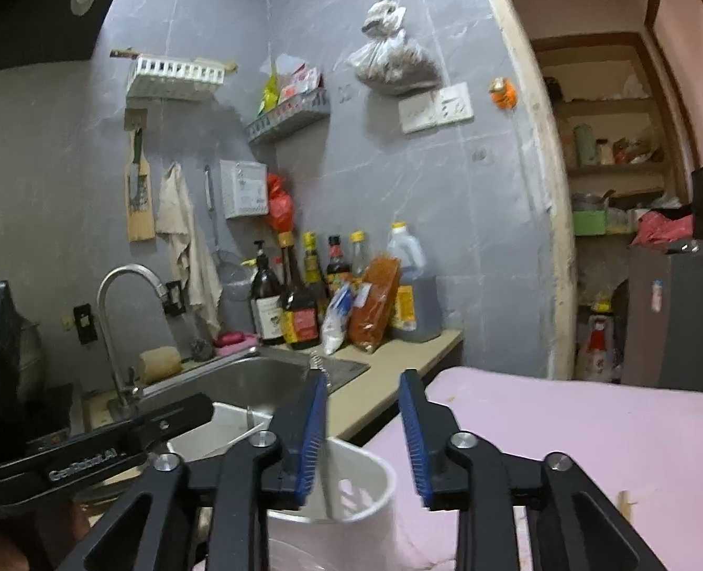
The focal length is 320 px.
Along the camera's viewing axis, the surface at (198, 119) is 739 millimetres out.
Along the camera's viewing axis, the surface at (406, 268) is 658 millimetres out.
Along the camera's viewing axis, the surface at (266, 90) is 799 millimetres out.
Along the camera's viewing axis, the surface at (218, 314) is 779 millimetres out.
